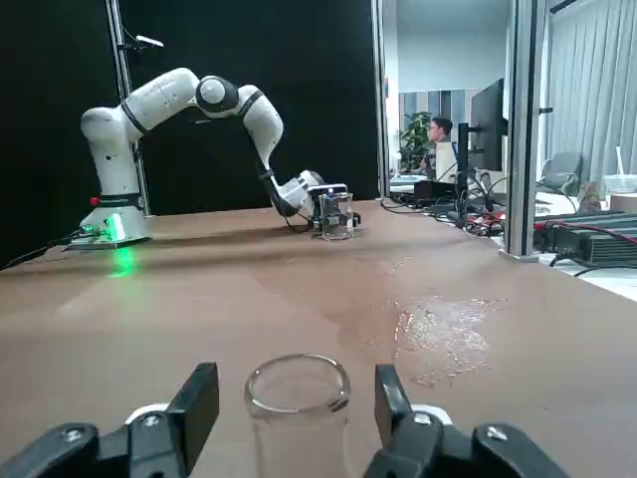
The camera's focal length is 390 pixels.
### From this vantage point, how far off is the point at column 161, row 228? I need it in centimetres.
145.1 cm

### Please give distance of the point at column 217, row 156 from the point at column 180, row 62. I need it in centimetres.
43.7 cm

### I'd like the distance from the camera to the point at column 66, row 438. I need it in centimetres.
9.5 cm

